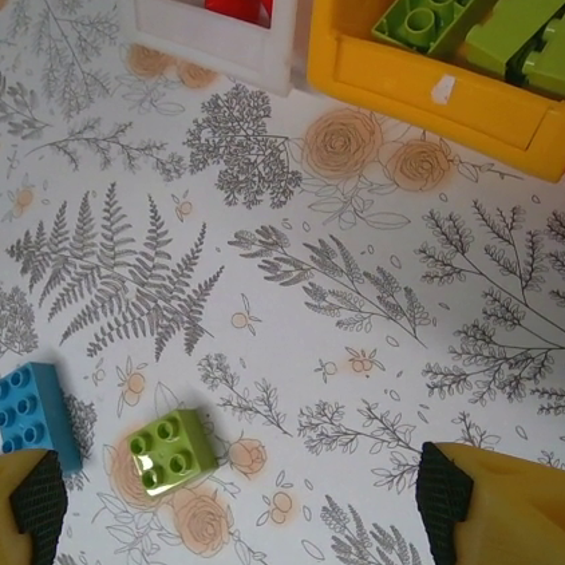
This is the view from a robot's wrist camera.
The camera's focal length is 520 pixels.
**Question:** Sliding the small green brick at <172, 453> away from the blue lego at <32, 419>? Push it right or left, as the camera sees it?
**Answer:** right

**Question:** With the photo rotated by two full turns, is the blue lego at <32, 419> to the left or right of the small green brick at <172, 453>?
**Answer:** left

